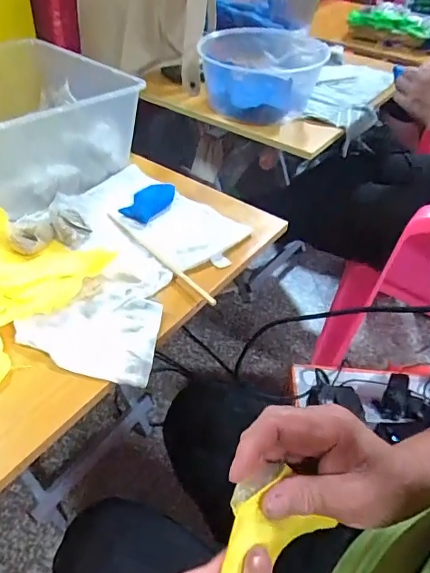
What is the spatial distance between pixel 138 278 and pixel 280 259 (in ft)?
2.850

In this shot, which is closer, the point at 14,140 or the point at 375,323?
the point at 14,140

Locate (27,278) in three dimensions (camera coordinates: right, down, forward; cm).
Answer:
(-21.3, -0.9, 49.3)

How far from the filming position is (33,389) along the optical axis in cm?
41.6

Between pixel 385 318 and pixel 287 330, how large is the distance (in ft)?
0.856

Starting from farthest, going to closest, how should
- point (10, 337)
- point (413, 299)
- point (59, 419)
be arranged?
1. point (413, 299)
2. point (10, 337)
3. point (59, 419)

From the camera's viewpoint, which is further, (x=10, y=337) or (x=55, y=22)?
(x=55, y=22)

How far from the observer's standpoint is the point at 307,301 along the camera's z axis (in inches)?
49.38

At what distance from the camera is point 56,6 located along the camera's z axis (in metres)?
0.875

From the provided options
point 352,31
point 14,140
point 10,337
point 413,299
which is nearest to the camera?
point 10,337

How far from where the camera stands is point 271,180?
3.895ft

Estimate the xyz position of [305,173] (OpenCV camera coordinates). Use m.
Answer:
(0.230, -0.291, 1.139)

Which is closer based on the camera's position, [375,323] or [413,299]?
[413,299]

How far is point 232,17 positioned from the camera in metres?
1.119

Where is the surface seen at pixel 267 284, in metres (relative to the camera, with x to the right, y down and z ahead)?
(0.145, -0.006, 1.242)

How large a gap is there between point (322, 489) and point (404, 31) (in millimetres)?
1476

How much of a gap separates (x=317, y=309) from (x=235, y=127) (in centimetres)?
63.7

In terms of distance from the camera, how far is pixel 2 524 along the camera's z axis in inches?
30.30

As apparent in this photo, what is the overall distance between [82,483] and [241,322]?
1.809 feet

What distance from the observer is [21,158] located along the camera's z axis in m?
0.649

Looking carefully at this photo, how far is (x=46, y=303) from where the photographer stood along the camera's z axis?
476 millimetres

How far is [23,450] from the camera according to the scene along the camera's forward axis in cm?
37.6

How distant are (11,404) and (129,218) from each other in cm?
30.1
